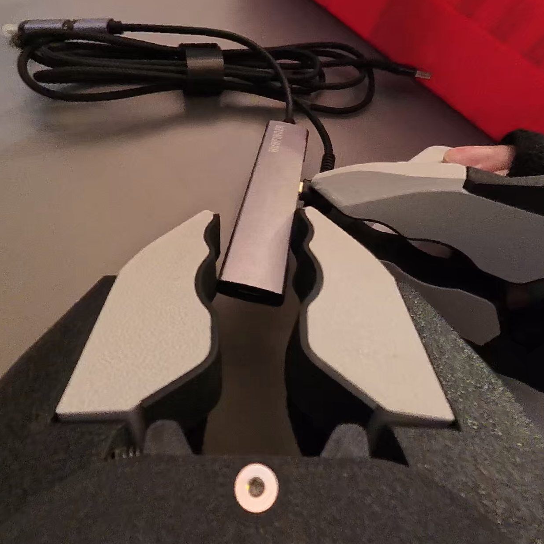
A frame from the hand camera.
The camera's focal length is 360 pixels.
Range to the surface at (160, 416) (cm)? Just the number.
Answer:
6.7
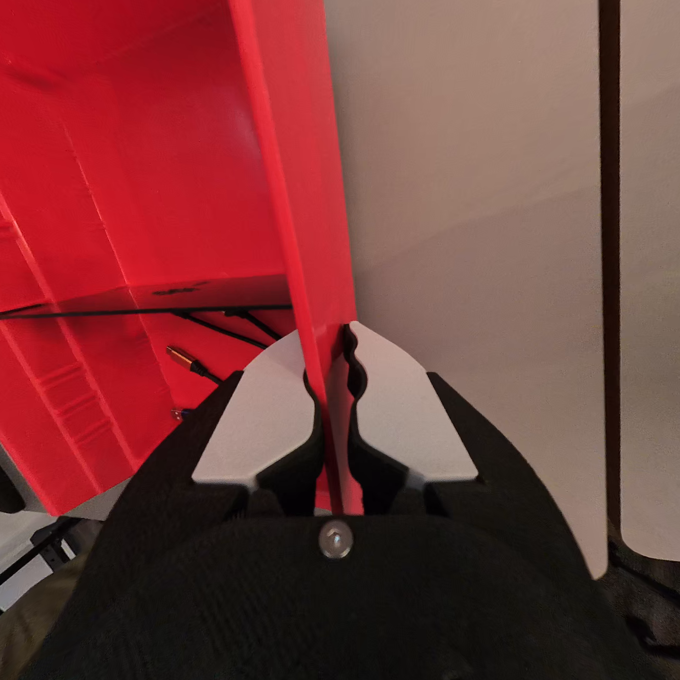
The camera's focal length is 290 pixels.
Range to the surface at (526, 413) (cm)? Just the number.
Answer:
19.3
